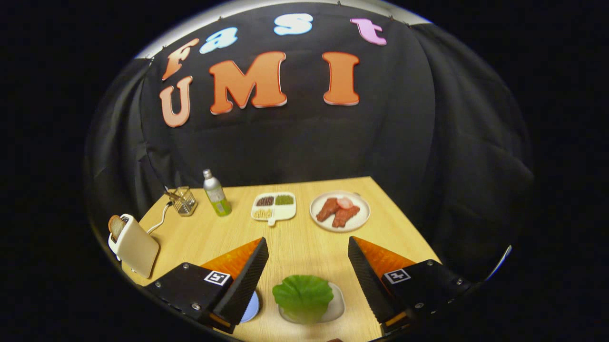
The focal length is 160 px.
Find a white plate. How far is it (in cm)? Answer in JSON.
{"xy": [358, 220], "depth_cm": 44.1}
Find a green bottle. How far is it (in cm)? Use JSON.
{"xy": [212, 186], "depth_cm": 43.1}
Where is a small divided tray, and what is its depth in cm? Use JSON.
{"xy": [282, 210], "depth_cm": 51.1}
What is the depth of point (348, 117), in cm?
57.3
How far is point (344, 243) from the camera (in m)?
0.374
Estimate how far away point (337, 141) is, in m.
0.635
